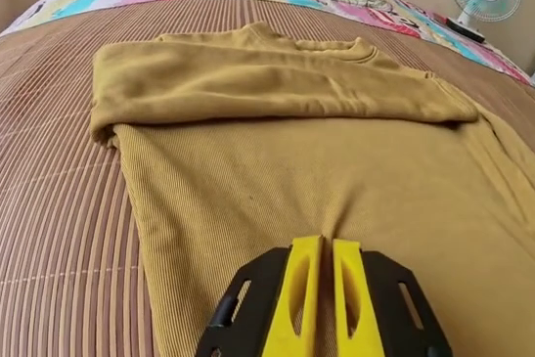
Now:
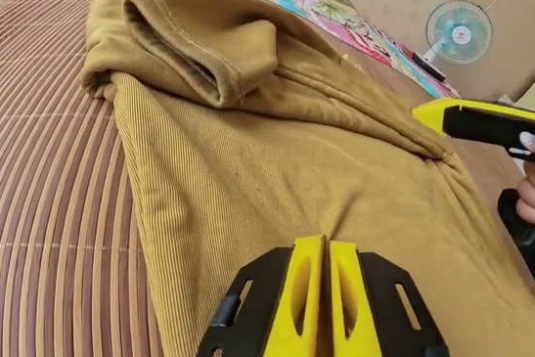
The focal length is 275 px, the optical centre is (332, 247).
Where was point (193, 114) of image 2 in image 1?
[188, 140]
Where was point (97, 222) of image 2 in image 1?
[114, 250]
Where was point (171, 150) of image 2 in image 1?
[162, 181]
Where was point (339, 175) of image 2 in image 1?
[343, 168]
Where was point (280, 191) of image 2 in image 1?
[273, 195]
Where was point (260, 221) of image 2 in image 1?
[253, 229]
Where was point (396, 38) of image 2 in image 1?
[425, 7]
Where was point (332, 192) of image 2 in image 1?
[331, 186]
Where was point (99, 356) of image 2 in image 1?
[116, 354]
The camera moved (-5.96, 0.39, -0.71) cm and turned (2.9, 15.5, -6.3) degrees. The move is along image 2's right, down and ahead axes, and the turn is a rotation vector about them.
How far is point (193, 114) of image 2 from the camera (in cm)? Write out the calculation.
Same point in image 1: (188, 140)
Lens distortion: too large to triangulate
Depth ≈ 18.7 cm
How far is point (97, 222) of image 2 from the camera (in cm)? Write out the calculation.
Same point in image 1: (114, 250)
Lens distortion: too large to triangulate
Depth ≈ 12.0 cm
